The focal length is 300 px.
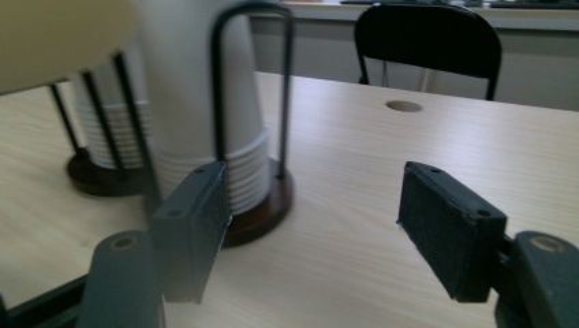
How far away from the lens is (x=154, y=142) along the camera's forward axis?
0.173 meters

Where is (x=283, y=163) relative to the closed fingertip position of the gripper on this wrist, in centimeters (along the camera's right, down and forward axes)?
(-1.3, -0.7, 11.2)

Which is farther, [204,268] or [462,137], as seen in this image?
[462,137]

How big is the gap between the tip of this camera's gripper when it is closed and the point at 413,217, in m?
0.037

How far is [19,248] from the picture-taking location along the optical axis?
18.0cm

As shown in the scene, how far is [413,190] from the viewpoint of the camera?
94 millimetres

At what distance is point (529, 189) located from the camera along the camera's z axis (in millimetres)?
240

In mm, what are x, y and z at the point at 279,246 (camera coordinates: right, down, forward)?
(-6, 51, 184)

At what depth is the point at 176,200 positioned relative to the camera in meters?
0.075

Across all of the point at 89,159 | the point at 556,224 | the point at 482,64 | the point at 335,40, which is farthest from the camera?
the point at 335,40

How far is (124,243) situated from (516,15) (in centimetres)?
155.3

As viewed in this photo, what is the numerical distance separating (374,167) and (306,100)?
0.639 ft

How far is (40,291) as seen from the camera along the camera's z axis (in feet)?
0.505

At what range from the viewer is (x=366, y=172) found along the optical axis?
0.260m

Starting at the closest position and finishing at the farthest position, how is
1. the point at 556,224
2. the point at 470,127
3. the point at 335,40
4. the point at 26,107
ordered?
1. the point at 556,224
2. the point at 470,127
3. the point at 26,107
4. the point at 335,40

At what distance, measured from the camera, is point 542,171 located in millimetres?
264

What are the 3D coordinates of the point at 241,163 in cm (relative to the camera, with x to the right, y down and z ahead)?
(-2.8, 0.0, 17.5)

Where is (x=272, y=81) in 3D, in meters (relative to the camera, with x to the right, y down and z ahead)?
(-0.029, -0.145, 0.523)

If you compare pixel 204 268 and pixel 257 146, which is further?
pixel 257 146

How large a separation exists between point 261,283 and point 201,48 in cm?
12.4

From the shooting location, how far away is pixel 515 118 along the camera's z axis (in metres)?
0.376

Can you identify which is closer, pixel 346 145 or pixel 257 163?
pixel 257 163

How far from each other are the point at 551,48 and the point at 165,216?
1.579 meters

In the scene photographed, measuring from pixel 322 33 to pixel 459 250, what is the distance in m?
1.613

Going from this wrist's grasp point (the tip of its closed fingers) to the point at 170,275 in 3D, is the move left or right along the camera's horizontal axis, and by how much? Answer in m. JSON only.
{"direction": "left", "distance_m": 0.036}

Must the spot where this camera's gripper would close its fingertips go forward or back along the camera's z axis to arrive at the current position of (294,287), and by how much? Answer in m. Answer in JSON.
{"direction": "forward", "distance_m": 0.046}
